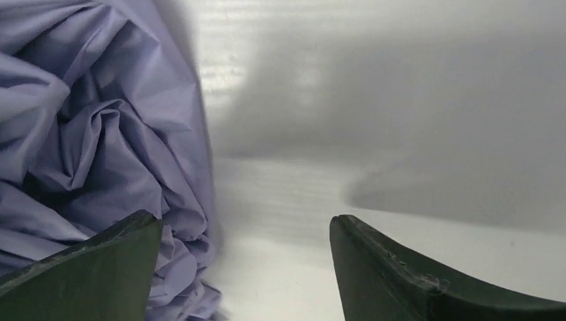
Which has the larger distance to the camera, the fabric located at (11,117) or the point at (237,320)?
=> The point at (237,320).
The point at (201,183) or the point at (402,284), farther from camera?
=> The point at (201,183).
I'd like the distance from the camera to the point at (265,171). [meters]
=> 0.168 metres.
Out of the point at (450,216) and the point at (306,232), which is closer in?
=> The point at (450,216).
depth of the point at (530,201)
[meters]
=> 0.146 metres.
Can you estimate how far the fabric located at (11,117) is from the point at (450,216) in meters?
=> 0.166 metres.
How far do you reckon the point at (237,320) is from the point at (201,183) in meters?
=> 0.115 metres.
